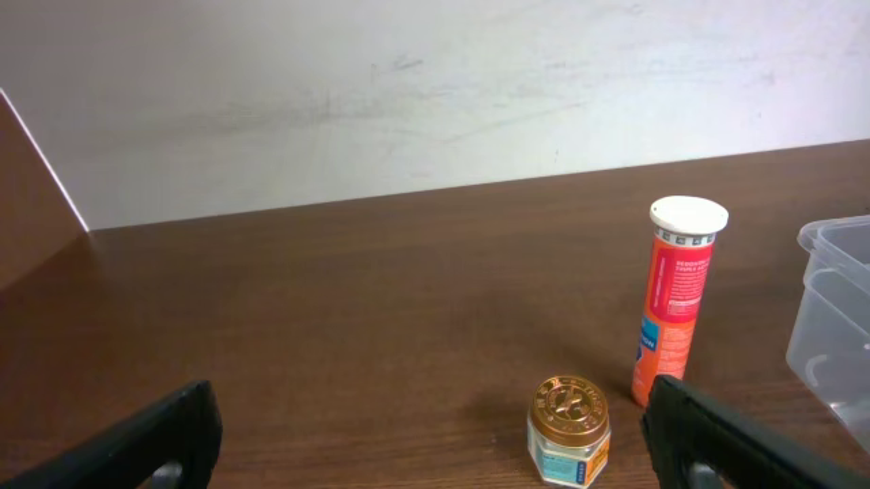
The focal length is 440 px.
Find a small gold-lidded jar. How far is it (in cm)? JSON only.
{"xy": [568, 420], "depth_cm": 21.9}
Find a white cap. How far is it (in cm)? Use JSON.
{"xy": [684, 215], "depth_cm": 22.0}
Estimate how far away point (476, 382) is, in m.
0.317
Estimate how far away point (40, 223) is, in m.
0.611
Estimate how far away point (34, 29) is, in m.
0.548
